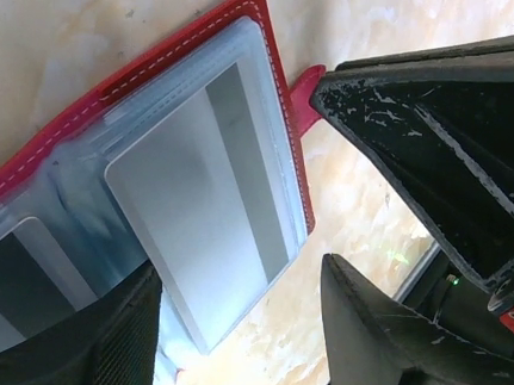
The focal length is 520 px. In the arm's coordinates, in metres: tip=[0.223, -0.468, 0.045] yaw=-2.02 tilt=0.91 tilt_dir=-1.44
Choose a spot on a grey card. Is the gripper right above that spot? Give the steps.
Grey card: pixel (190, 212)
Going straight down, the gripper lands at: (207, 248)
Error right in the picture: about -0.007 m
Error up in the picture: about 0.014 m
Picture right, in the arm's axes = (cos(yaw), sin(yaw)) = (cos(-2.02), sin(-2.02)) = (-0.434, -0.901)
Picture up, in the arm's axes = (-sin(yaw), cos(yaw)) = (0.901, -0.434)
Move = error right * picture right + error up * picture up = -0.007 * (-0.434, -0.901) + 0.014 * (0.901, -0.434) = (0.016, 0.000) m
New position = tip + move = (0.223, -0.468) + (0.016, 0.000) = (0.239, -0.468) m
Distance to move = sqrt(0.016^2 + 0.000^2) = 0.016 m
Lined up (within 0.02 m)? 0.016 < 0.02, so yes
